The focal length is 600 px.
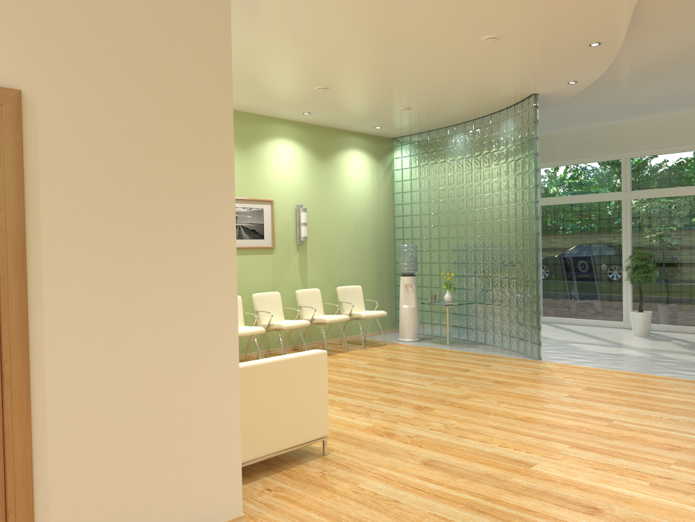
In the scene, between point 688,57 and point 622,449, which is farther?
point 688,57

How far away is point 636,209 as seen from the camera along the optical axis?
10.2 meters

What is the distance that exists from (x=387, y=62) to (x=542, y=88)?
89.2 inches

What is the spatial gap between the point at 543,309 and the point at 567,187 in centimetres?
231

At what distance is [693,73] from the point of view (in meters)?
7.33

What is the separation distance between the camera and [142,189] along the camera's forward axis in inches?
111

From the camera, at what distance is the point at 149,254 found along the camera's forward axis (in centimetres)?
284

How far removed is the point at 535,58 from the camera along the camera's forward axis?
6.11 metres

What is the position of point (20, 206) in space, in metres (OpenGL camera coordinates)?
(-1.32, 0.22, -2.43)

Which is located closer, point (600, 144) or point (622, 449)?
point (622, 449)

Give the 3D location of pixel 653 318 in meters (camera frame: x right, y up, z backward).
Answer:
(5.10, -0.96, -10.04)

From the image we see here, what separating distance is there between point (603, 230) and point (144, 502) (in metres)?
9.61

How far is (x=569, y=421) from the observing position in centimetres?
495

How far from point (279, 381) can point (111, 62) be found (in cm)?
217

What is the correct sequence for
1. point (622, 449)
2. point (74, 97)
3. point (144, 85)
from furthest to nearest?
point (622, 449) > point (144, 85) > point (74, 97)

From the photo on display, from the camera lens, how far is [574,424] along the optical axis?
192 inches

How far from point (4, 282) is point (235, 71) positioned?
4476 millimetres

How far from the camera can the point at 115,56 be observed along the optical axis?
8.94 feet

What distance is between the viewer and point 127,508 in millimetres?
2761

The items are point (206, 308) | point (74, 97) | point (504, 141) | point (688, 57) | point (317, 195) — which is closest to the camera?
point (74, 97)

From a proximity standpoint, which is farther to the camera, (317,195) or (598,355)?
(317,195)

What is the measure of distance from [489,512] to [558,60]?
15.4 feet

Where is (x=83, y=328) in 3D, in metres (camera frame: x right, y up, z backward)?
(-1.15, -0.29, -2.62)
